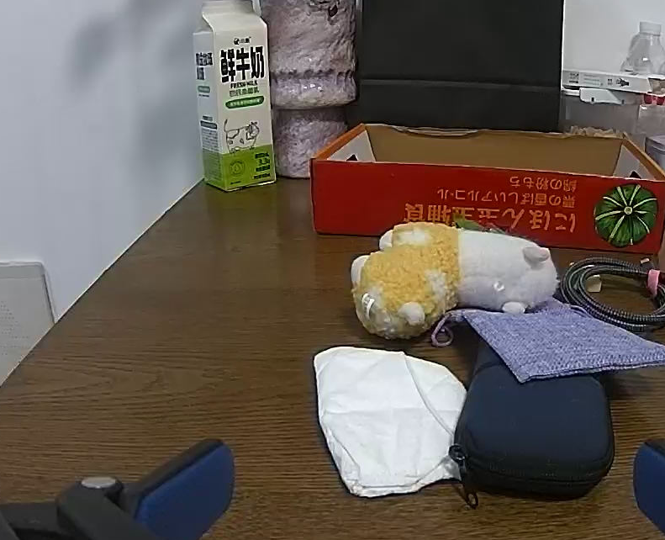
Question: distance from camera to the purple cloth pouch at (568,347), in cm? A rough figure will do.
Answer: Depth: 30cm.

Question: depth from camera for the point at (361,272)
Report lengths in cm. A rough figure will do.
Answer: 38cm, roughly.

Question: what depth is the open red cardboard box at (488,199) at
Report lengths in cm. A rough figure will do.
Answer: I'd estimate 54cm.

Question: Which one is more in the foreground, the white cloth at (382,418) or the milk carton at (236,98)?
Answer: the white cloth

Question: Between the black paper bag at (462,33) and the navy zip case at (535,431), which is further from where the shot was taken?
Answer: The black paper bag is the farther one.

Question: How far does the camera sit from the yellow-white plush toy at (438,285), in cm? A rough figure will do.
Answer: The yellow-white plush toy at (438,285) sits about 38cm away.

